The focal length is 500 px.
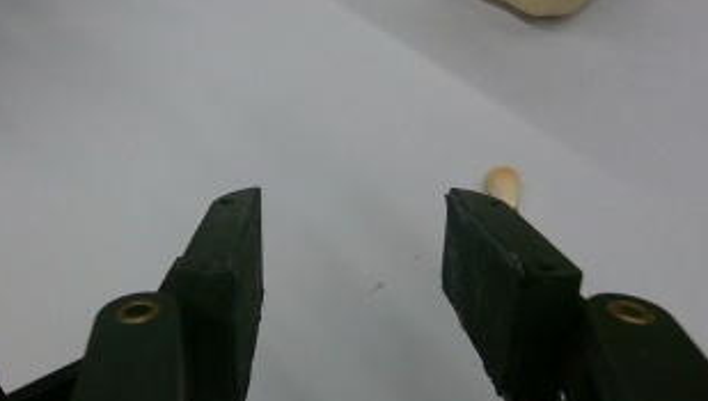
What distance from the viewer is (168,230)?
0.194 m

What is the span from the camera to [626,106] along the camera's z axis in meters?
0.228

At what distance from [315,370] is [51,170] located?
14.3cm

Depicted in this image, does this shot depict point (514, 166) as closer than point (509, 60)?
Yes

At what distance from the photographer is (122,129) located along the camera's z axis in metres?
0.218

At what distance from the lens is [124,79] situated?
0.762ft

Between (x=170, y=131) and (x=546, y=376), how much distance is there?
0.189m

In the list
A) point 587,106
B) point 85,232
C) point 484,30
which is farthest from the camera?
point 484,30

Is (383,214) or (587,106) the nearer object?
(383,214)

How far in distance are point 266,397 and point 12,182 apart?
145mm

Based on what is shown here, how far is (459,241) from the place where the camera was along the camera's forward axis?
0.094 m

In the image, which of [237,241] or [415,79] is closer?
[237,241]

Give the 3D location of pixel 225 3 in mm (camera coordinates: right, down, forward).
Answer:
(-68, -104, 258)

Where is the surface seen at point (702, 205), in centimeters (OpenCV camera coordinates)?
(13.5, 0.2, 20.5)

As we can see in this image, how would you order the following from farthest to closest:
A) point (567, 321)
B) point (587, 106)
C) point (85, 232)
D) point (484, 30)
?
point (484, 30), point (587, 106), point (85, 232), point (567, 321)

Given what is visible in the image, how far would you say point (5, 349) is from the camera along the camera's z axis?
170mm

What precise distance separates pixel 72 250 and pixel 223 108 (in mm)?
88

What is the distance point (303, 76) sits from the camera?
23.4cm

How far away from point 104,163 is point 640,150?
22.8 cm

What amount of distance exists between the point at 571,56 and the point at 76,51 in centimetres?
24.3

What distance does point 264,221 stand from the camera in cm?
19.7

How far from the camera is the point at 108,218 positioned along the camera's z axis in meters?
0.196

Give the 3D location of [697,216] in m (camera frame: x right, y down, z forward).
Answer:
(0.132, 0.006, 0.203)
